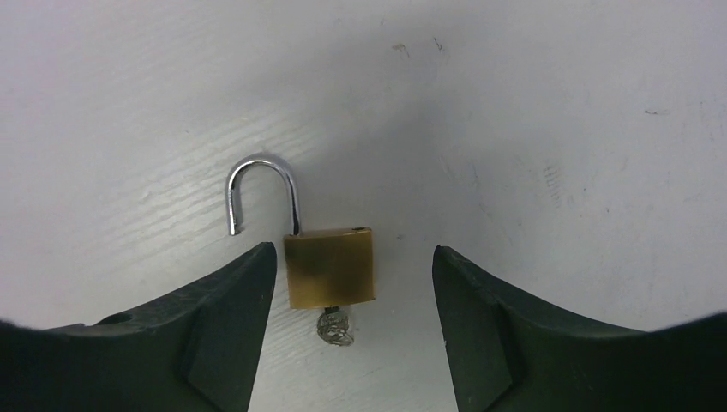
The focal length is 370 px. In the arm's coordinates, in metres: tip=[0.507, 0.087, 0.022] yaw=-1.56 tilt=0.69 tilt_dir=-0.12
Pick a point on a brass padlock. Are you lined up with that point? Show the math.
Brass padlock: at (329, 255)
Where the gripper would land if lowered vertically: (353, 250)
Offset right in the image ~ -0.009 m
Offset up in the image ~ -0.002 m
Image right, in the arm's axes = (cos(yaw), sin(yaw)) = (cos(-1.56), sin(-1.56)) = (0.011, -1.000)
Image up, in the arm's axes = (-sin(yaw), cos(yaw)) = (1.000, 0.011)
Move = offset right * image right + offset up * image up = -0.009 * (0.011, -1.000) + (-0.002) * (1.000, 0.011) = (-0.002, 0.009) m
Target = tip + move = (0.507, 0.087) + (-0.002, 0.009) = (0.505, 0.096) m
Length of the move = sqrt((-0.002)**2 + 0.009**2) = 0.009 m
Lined up (within 0.02 m)? 0.009 < 0.02, so yes
